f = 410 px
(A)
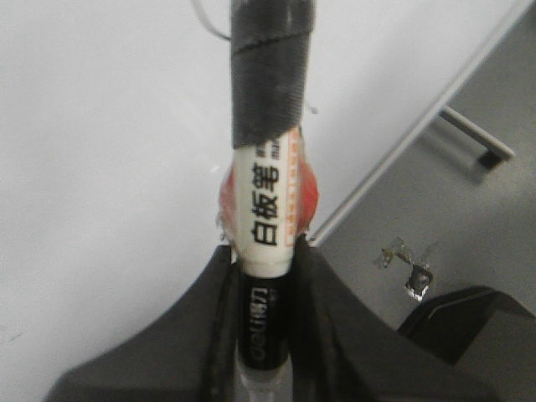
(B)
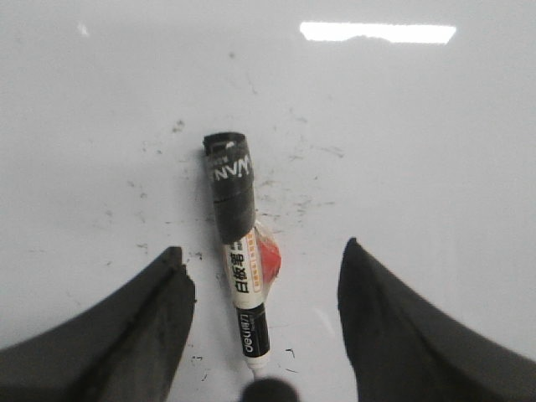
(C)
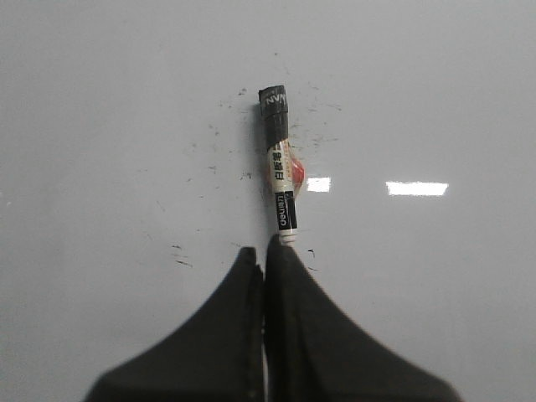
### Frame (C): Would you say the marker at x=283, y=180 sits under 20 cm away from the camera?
no

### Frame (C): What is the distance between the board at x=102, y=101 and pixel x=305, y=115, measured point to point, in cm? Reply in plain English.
Looks like 16.6 cm.

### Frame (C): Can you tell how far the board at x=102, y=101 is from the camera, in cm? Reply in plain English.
The board at x=102, y=101 sits about 33.6 cm away.

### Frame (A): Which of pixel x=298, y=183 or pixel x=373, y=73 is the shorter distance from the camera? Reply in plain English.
Pretty sure it's pixel x=298, y=183.

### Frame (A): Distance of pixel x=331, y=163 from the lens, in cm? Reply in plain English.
Pixel x=331, y=163 sits about 36.2 cm away.

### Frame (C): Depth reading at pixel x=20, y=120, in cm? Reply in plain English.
I'd estimate 33.5 cm.

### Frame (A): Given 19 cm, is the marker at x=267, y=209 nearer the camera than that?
yes

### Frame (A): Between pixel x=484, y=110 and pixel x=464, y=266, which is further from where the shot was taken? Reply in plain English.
Pixel x=484, y=110 is deeper.

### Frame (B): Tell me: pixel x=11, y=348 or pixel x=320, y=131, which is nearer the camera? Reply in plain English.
Pixel x=11, y=348 is nearer the lens.

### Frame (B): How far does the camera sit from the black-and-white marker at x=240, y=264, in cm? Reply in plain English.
19.2 cm, roughly.

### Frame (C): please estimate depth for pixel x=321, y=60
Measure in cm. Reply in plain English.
Close to 33.5 cm.

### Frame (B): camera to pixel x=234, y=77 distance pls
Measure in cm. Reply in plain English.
Around 19.0 cm.

